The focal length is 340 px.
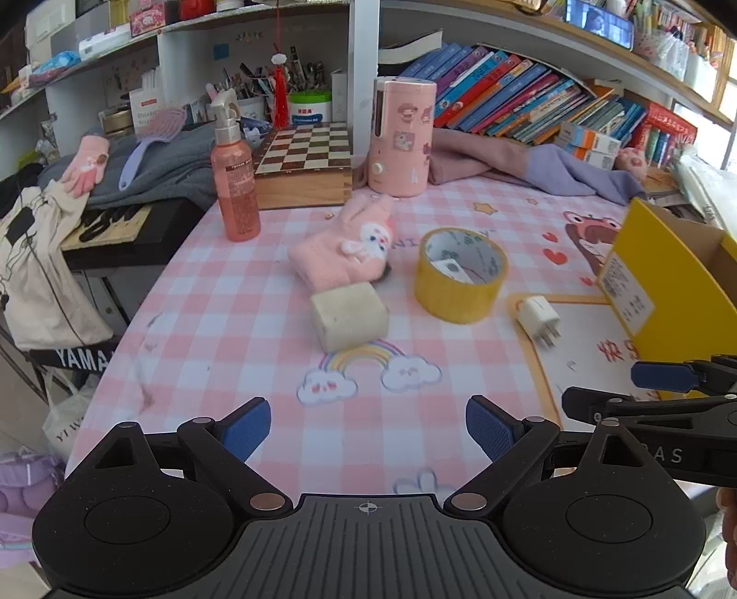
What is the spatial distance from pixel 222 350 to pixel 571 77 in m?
0.780

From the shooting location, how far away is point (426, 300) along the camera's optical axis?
0.295 meters

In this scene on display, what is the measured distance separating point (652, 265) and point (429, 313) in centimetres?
23.4

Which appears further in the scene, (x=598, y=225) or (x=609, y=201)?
(x=609, y=201)

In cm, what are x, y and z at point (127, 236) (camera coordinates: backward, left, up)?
(-35.9, 31.6, 10.7)

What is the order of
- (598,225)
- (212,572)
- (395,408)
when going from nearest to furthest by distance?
(212,572)
(395,408)
(598,225)

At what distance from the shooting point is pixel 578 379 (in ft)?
0.821

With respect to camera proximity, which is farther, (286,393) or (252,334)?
(252,334)

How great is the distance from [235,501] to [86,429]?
0.245 m

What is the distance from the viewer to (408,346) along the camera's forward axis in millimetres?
271

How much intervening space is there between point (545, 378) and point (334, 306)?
0.179 m

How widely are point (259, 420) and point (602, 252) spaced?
0.482 m

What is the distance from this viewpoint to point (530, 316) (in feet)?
0.899

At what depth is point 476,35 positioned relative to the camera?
0.562m

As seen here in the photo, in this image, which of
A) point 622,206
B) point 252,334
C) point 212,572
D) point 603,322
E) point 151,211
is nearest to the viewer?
point 212,572

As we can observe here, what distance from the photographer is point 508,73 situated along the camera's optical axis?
1.680 ft

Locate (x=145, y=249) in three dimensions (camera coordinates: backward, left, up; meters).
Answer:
(-0.364, 0.285, 0.088)

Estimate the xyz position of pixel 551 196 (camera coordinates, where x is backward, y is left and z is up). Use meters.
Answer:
(-0.516, -0.316, 0.213)

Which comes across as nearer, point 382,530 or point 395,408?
point 382,530

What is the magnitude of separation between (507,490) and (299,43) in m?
0.897

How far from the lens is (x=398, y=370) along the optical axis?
0.835 ft

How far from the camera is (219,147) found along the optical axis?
0.962 ft

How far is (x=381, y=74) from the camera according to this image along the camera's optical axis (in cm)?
53.8
